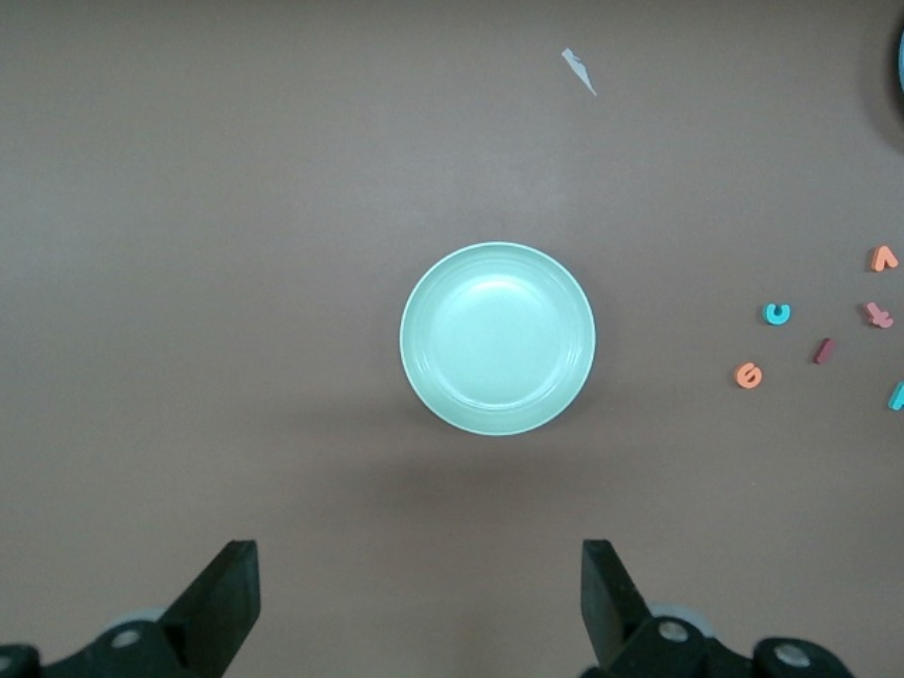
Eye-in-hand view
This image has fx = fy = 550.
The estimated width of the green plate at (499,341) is 19.7 centimetres.
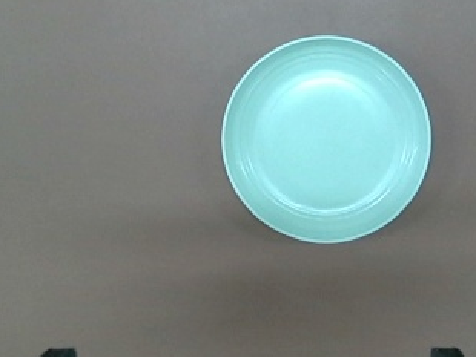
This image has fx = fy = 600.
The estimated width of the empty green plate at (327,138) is 19.8 centimetres.
